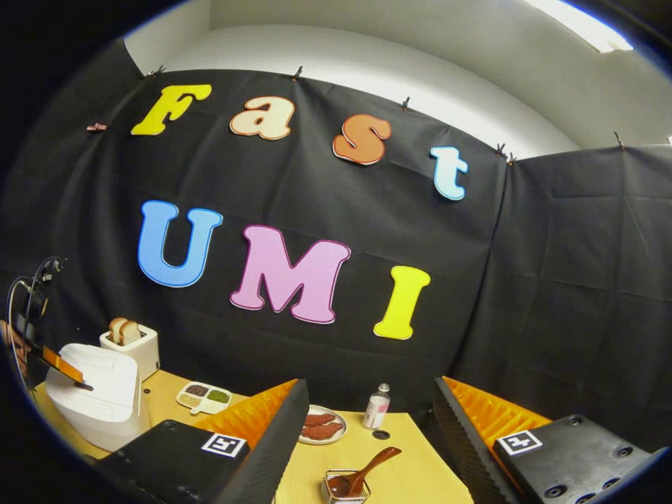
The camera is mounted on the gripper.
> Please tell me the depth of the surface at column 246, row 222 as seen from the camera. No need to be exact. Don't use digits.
eighty-one centimetres
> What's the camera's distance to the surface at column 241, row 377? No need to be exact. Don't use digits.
seventy-seven centimetres
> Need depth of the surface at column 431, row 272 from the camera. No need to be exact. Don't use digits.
ninety-one centimetres
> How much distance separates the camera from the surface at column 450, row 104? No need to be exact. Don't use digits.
one hundred nine centimetres
